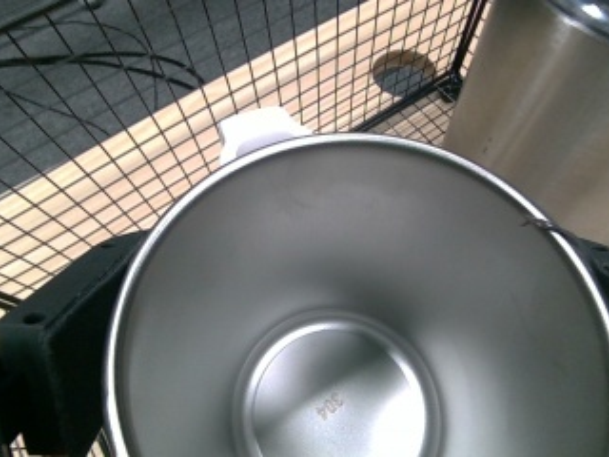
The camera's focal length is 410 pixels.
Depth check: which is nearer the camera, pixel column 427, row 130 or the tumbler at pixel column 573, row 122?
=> tumbler at pixel column 573, row 122
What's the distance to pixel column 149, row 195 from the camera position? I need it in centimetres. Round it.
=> 28
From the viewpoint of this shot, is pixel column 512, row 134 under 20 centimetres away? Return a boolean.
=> True
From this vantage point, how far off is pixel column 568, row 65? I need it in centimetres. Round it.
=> 11
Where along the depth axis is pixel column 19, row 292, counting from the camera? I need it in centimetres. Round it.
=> 26
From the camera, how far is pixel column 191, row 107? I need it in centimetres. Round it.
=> 31
